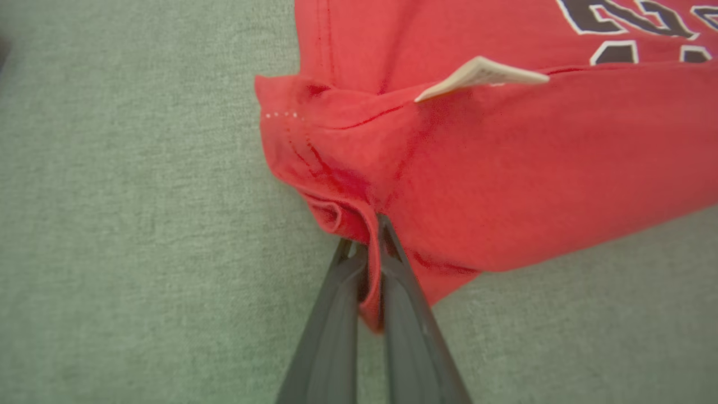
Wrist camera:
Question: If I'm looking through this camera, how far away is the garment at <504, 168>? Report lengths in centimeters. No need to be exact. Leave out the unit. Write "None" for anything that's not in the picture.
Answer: 11

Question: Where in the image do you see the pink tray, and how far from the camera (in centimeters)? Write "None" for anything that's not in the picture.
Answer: None

